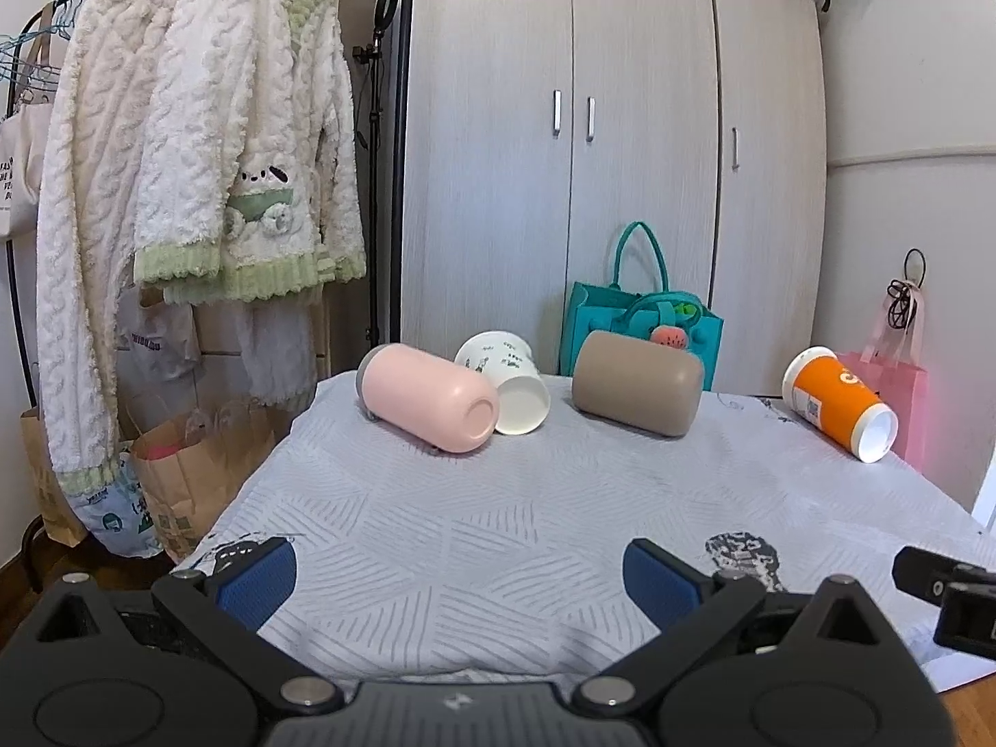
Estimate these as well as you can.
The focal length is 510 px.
Q1. Going by the picture, should the orange paper cup located at (823, 391) be shifted left or right to make it more off-centre?
Options: left | right
A1. right

Q2. If a cloth is pulled across the picture starting from the left edge, which gets covered first: the pink cup located at (438, 400) or the orange paper cup located at (823, 391)?
Options: the pink cup | the orange paper cup
A2. the pink cup

